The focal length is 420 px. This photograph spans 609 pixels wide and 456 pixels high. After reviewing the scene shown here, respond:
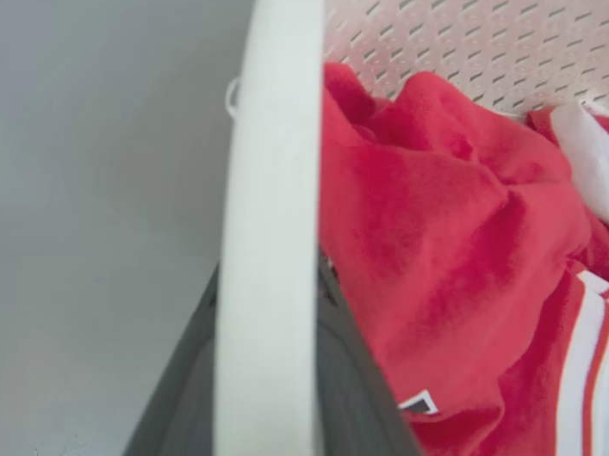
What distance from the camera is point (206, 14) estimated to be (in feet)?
0.840

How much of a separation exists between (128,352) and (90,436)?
52 mm

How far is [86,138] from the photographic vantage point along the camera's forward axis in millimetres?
234

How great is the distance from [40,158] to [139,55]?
0.282 ft

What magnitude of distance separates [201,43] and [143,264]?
0.463 feet

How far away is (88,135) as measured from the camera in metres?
0.234

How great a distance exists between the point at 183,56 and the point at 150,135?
0.177ft

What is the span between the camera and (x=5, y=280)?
0.219 m

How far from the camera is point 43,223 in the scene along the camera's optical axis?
22.5 centimetres

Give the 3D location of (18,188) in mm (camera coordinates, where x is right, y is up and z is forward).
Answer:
(-163, 22, 222)

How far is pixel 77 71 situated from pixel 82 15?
36 mm

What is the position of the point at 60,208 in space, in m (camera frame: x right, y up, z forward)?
(-0.141, 0.011, 0.229)

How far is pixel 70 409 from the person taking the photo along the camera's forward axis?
0.226m

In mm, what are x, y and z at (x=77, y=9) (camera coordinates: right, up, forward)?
(-135, 132, 235)

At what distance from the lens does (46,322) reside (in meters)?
0.224

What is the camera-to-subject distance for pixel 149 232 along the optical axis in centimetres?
24.3

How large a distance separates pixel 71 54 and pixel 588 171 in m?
0.282

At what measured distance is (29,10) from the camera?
8.91 inches
